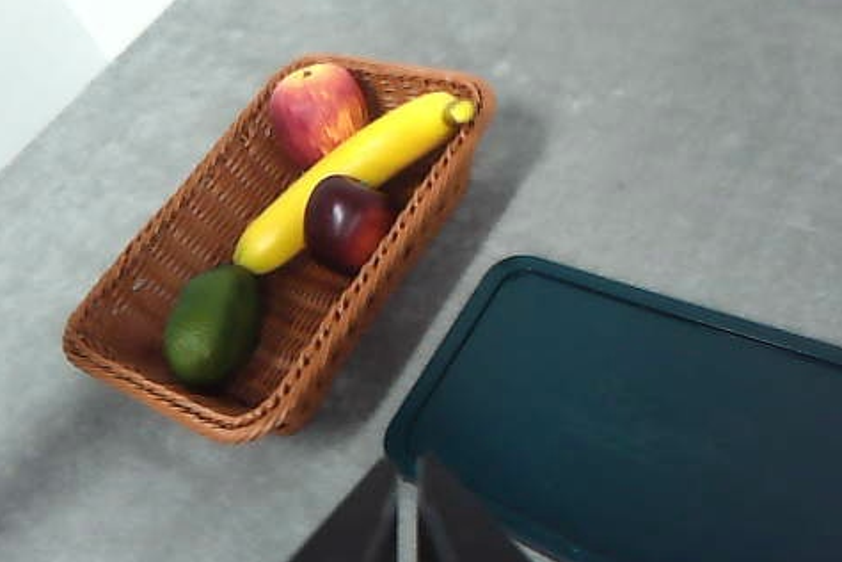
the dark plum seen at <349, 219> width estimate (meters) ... 0.053
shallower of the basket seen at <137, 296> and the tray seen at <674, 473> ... tray
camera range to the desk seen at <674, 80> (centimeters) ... 56.9
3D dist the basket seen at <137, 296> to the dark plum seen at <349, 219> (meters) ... 0.171
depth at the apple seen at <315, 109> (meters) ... 0.564
